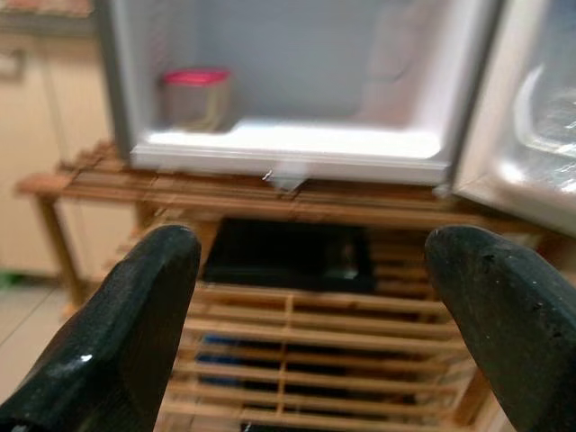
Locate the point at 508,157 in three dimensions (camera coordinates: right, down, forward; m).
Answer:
(0.171, -0.043, 0.282)

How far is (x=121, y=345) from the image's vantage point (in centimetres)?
5.8

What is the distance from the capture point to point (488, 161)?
12.97 inches

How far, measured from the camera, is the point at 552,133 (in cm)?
25.0

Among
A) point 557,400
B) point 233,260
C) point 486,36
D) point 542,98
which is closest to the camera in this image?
point 557,400

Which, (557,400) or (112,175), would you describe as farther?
(112,175)

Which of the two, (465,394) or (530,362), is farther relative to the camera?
(465,394)

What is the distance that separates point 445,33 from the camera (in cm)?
42.4

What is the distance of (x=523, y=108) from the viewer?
0.853 feet

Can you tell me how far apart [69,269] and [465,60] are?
51.4 cm

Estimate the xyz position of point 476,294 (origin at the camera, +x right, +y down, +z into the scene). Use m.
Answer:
(0.042, 0.018, 0.080)

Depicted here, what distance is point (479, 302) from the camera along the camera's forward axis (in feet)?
0.262

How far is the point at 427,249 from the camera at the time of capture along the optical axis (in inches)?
3.94

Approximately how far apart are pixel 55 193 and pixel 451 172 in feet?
1.419

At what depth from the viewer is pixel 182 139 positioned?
0.419 meters

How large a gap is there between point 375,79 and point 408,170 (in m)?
0.205

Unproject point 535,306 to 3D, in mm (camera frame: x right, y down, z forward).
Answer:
(44, 17, 64)

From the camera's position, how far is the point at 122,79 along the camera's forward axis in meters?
0.385

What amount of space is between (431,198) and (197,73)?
304mm

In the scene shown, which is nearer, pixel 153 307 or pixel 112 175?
pixel 153 307

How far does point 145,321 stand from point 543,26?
0.992 feet

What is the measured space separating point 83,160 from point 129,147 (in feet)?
0.272

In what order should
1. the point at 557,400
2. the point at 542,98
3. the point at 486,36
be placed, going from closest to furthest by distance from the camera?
the point at 557,400 → the point at 542,98 → the point at 486,36
